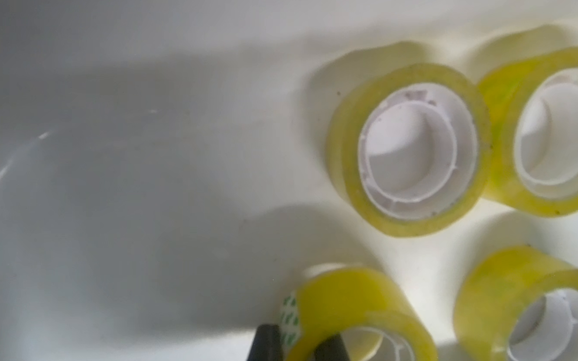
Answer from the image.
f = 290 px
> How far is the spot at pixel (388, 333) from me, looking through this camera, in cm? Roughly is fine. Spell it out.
eight centimetres
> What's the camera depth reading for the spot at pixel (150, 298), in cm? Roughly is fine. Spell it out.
ten centimetres
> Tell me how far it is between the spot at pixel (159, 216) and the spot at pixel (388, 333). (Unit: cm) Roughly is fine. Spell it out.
eight centimetres
